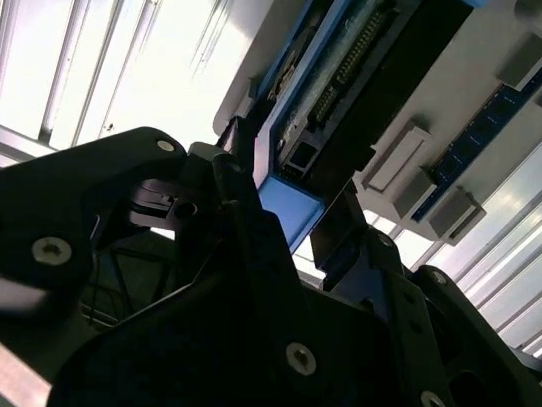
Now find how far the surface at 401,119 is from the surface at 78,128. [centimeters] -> 23.0 cm.
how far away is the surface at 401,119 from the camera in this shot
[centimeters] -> 27.0 cm.
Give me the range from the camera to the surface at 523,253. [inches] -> 13.6 in.
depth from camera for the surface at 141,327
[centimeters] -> 6.8 cm.
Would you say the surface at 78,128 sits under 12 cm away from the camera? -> No.
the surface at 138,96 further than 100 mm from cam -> Yes.
